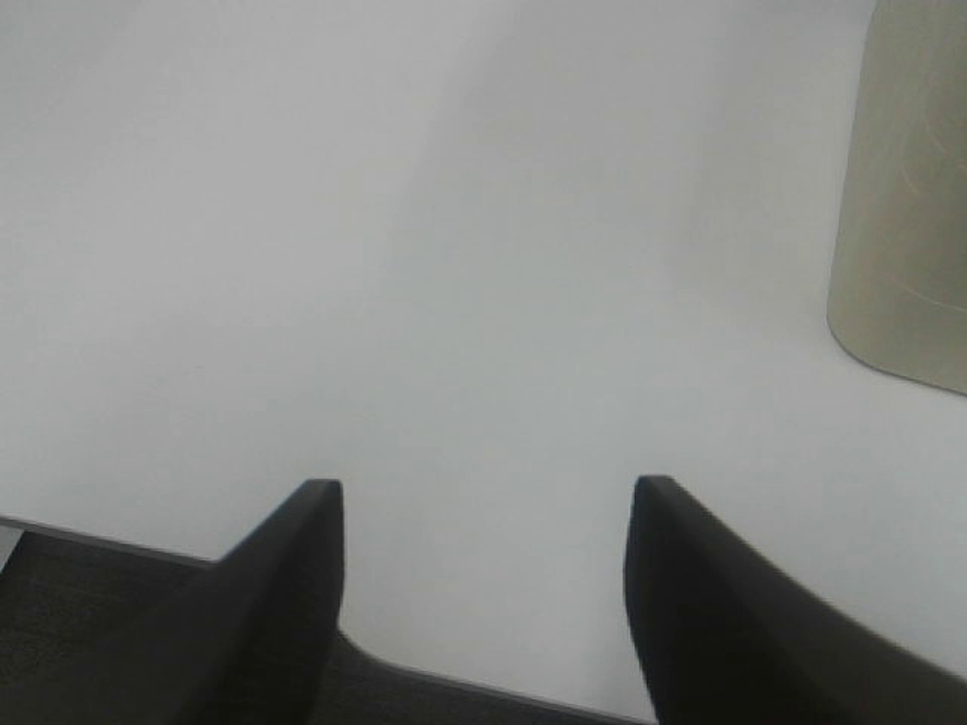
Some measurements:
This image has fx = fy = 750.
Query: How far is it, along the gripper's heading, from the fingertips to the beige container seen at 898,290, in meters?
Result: About 0.215 meters
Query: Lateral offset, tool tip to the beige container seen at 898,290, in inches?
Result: Right 7.3 inches
